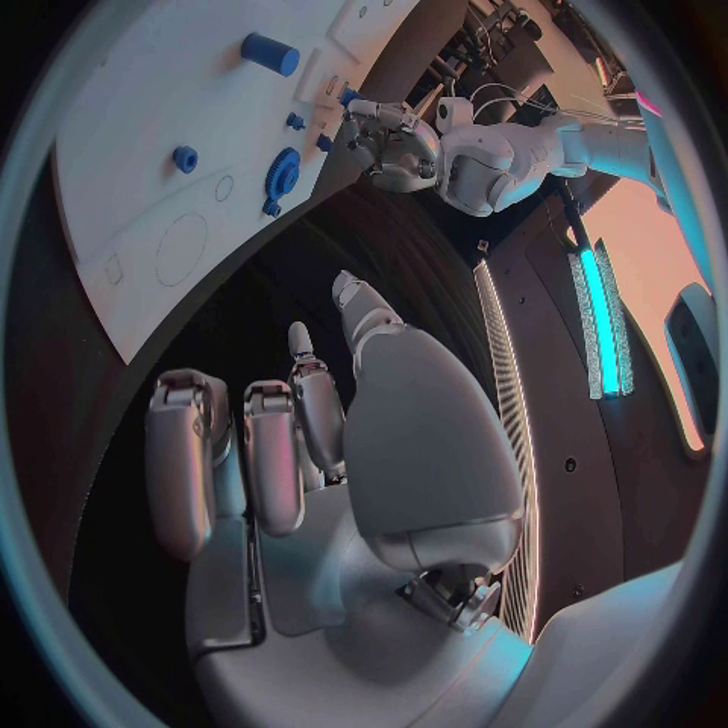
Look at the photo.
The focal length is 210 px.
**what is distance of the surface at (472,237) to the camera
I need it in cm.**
Estimated at 227.0cm.

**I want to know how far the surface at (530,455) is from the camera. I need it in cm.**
Roughly 91.3cm from the viewpoint.

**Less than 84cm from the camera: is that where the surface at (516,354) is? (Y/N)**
N.

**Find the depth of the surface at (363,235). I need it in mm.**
I'd say 1016mm.

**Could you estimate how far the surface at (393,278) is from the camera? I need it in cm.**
The camera is 102.7cm from the surface at (393,278).

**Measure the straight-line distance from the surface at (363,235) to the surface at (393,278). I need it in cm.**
approx 24.7cm

